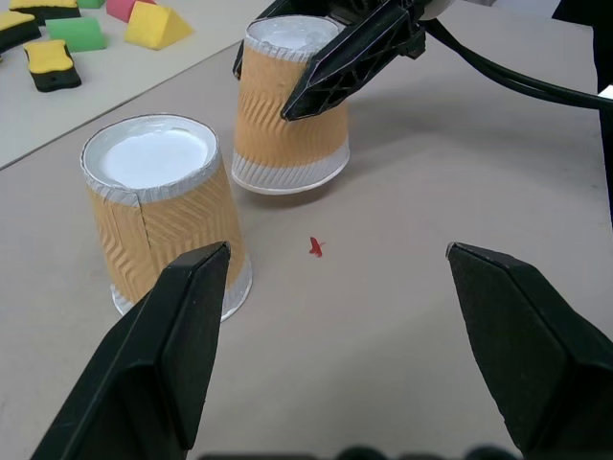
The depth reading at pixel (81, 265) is 218 mm.
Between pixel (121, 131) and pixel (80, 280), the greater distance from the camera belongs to pixel (80, 280).
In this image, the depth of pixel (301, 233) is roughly 249 mm.
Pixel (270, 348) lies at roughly 191 mm from the camera.
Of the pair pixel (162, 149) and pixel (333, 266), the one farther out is pixel (333, 266).
